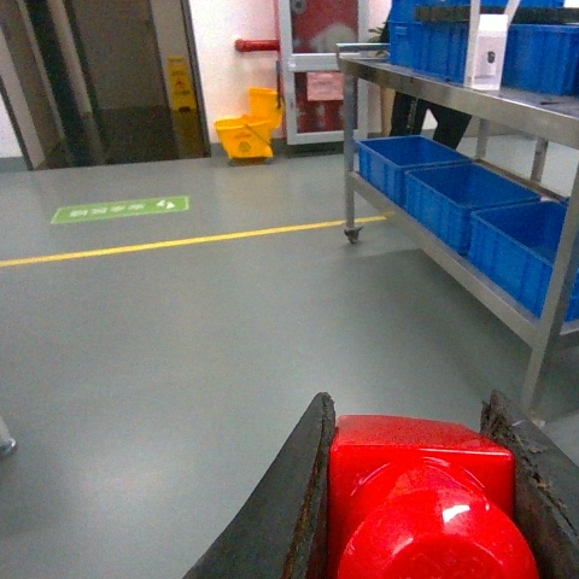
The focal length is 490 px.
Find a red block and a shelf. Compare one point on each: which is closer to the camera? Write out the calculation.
Red block: pixel (422, 484), depth ≈ 7.2 cm
Shelf: pixel (573, 127), depth ≈ 99.3 cm
Depths: 7.2 < 99.3
Answer: red block
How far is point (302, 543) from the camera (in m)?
0.067
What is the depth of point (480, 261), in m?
1.482
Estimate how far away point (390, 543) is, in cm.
6.3
